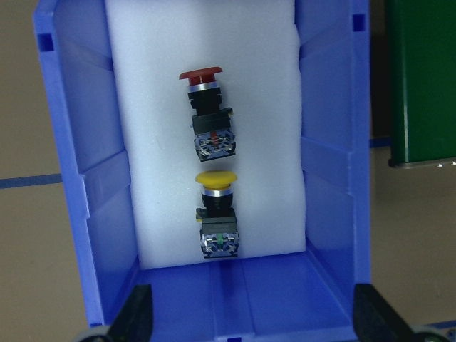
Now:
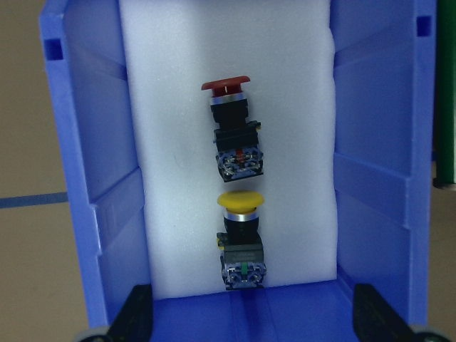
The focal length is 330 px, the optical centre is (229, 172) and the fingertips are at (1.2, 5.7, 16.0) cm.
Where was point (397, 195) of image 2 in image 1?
[343, 168]
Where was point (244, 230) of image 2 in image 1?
[219, 204]
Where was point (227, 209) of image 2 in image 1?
[204, 185]
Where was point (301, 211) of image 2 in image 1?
[272, 189]
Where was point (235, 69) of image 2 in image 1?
[211, 61]
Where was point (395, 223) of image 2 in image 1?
[343, 192]
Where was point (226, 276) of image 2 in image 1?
[204, 246]
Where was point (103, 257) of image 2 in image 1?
[91, 220]
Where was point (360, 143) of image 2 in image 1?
[319, 126]
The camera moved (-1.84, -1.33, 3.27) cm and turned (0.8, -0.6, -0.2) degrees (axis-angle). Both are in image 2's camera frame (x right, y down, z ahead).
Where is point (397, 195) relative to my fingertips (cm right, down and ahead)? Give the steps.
Same point in image 1: (343, 168)
Lens distortion: small
With the camera's turn undone = (343, 168) rotated by (-0.8, 0.6, 0.2) degrees = (347, 173)
Disparity in x = 347 − 397 = -50 px
Pixels from centre = 347 − 229 = 118 px
Depth = (focal length × move right − pixels from centre × move ahead) / disparity = (330 × (-1.84) − 118 × 3.27) / (-50) = (-607.2 − 385.86) / (-50) = -993.06 / (-50) = 19.9 cm
Right of the camera = (x − centre x) × depth / focal length = (397 − 229) × 19.9 / 330 = 10.1 cm
Down from the camera = (y − centre y) × depth / focal length = (195 − 172) × 19.9 / 330 = 1.4 cm
From the fingertips = (right, down, depth) − fingertips = (10.1, 1.4, 19.9) − (1.2, 5.7, 16.0) = (8.9, -4.3, 3.9) cm
If I closed now, would that point be between the fingertips? no
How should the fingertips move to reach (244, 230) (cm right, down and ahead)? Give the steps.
Same point in image 1: (219, 204)
Lens distortion: small
With the camera's turn undone = (219, 204) rotated by (-0.8, 0.6, 0.2) degrees = (222, 209)
Disparity in x = 222 − 244 = -22 px
Pixels from centre = 222 − 229 = -7 px
Depth = (focal length × move right − pixels from centre × move ahead) / disparity = (330 × (-1.84) − (-7) × 3.27) / (-22) = (-607.2 − (-22.89)) / (-22) = -584.31 / (-22) = 26.6 cm
Right of the camera = (x − centre x) × depth / focal length = (244 − 229) × 26.6 / 330 = 1.2 cm
Down from the camera = (y − centre y) × depth / focal length = (230 − 172) × 26.6 / 330 = 4.7 cm
From the fingertips = (right, down, depth) − fingertips = (1.2, 4.7, 26.6) − (1.2, 5.7, 16.0) = (0.0, -1.0, 10.6) cm
If I closed now, would that point be between the fingertips? no
